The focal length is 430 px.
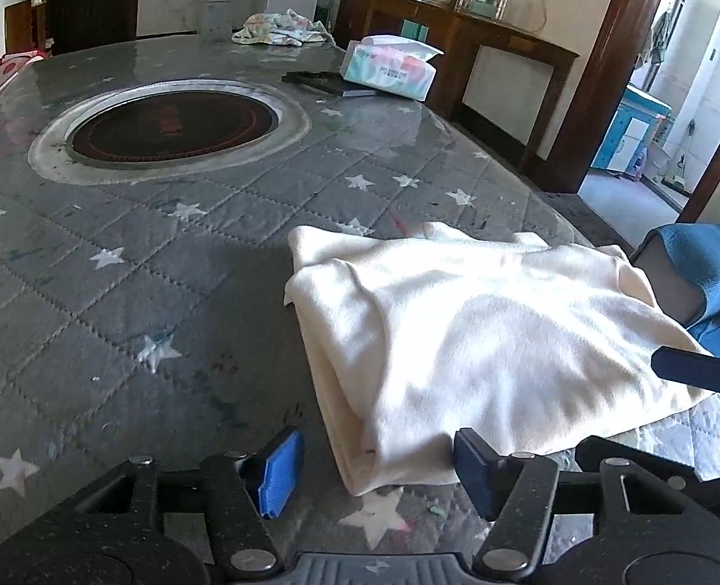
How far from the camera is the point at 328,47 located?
0.811 meters

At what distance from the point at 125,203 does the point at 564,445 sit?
325 mm

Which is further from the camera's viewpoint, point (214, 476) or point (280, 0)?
point (280, 0)

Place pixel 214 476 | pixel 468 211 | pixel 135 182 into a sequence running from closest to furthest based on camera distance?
pixel 214 476 < pixel 135 182 < pixel 468 211

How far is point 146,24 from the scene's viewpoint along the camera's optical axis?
316.1cm

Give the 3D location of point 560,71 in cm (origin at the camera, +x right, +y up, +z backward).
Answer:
(97.9, 113.2, -178.1)

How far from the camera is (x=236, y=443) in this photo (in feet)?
0.552

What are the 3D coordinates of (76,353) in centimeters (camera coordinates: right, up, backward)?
(-14.5, -2.8, -18.3)

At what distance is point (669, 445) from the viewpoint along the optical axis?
0.671 ft

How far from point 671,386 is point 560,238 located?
18.6 centimetres

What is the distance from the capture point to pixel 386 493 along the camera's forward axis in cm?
16.4

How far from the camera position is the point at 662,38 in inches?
93.27

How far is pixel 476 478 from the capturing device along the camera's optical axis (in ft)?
0.364

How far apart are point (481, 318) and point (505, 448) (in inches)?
3.07

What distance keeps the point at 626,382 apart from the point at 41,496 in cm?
29.4

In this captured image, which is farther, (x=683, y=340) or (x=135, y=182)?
(x=135, y=182)

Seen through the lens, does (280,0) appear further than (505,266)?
Yes

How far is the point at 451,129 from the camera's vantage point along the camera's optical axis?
0.517 meters

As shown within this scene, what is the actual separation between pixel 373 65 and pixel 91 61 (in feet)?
1.804

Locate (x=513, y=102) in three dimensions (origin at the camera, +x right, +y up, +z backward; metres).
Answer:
(0.865, 1.113, -2.195)

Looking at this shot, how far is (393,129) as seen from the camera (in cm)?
47.1

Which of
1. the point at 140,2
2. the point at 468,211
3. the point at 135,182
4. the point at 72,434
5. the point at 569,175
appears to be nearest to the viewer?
the point at 72,434

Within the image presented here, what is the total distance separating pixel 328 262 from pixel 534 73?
7.648 feet
